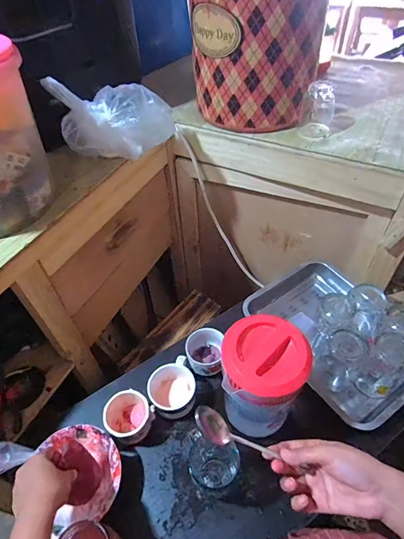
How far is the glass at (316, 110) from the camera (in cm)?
72.7
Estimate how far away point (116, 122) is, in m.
0.610
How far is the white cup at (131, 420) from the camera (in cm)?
62.3
